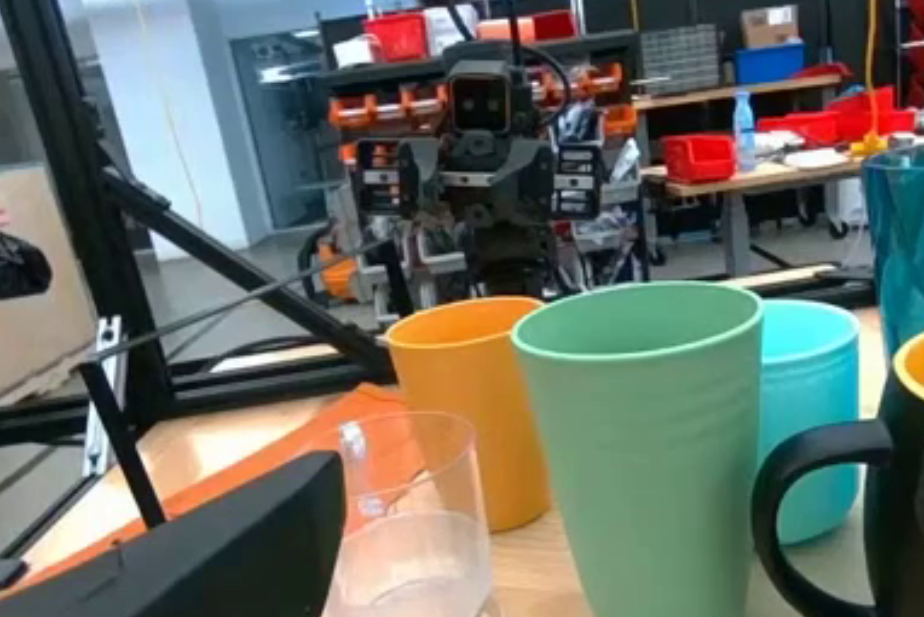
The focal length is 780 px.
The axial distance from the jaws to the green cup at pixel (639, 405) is 4.6 inches.
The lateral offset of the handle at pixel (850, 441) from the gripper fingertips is 2.9 inches to the right.
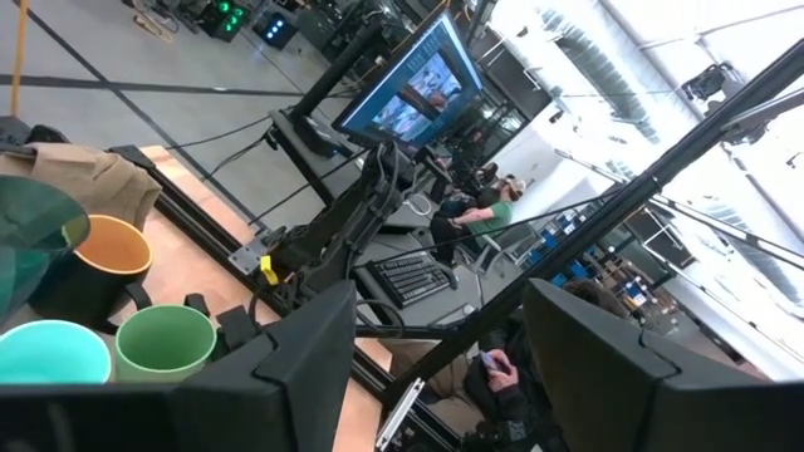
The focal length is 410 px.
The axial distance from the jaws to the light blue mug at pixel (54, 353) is 8.4 inches.
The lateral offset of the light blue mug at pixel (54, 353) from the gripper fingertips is 13.2 inches to the left.
